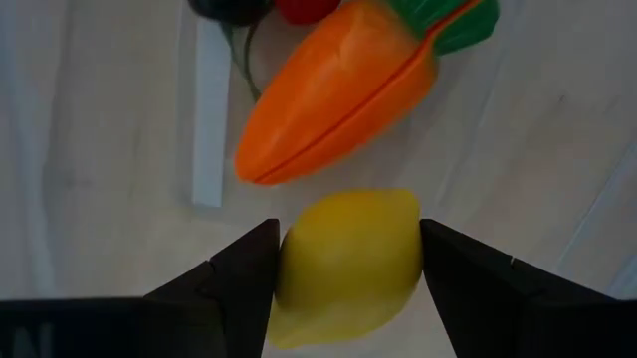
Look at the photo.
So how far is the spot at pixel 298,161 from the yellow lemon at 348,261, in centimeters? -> About 3.0cm apart.
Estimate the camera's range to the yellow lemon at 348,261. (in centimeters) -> The depth is 8.3cm.
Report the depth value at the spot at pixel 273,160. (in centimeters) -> Roughly 9.0cm from the viewpoint.
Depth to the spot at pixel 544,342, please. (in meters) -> About 0.054m.
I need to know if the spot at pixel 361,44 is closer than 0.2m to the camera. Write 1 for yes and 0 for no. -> 1
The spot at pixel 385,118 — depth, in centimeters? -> 9.4cm, roughly.
